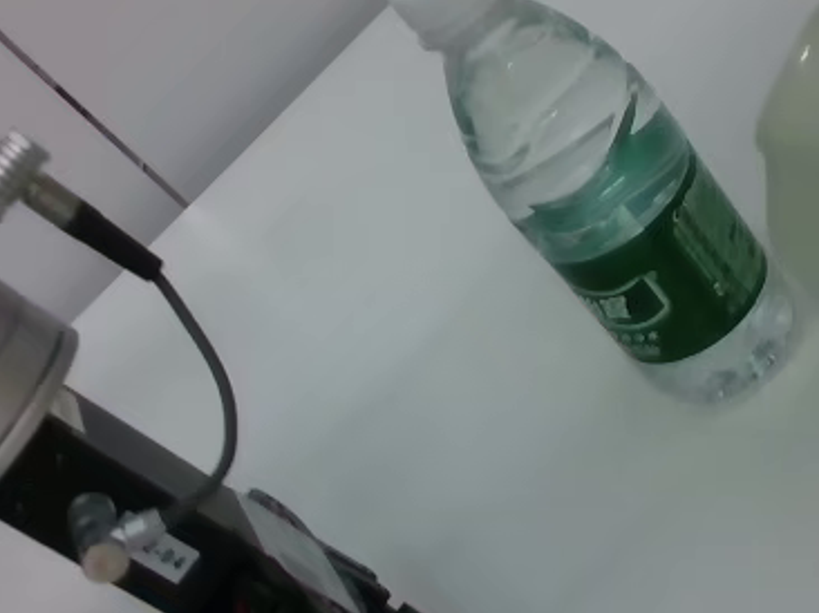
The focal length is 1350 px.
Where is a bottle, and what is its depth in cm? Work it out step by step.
Position in the image: (607, 202)
Edge pixels: (511, 221), (665, 105)
Size in the image = sqrt((665 - 511)^2 + (221 - 105)^2) = 193 px
Real size: about 5.7 cm
Depth = focal length * real size / size in the image = 1350 * 5.7 / 193 = 39.9 cm
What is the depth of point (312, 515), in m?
0.55
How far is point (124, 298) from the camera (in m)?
0.79
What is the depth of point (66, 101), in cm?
79.5
